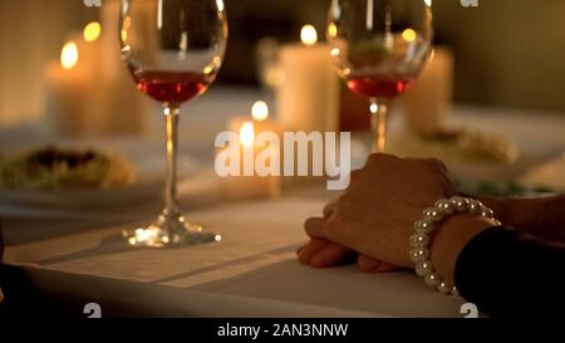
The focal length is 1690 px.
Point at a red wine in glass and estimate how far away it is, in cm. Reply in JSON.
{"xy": [172, 86], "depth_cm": 121.6}
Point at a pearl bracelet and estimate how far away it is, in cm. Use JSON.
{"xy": [427, 230], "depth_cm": 108.0}
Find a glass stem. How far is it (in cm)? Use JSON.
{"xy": [171, 158], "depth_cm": 122.3}
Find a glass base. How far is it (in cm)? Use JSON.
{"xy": [168, 234], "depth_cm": 121.7}
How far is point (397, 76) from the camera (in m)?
1.329
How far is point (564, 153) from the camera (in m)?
1.732
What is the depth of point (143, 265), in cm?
113.5
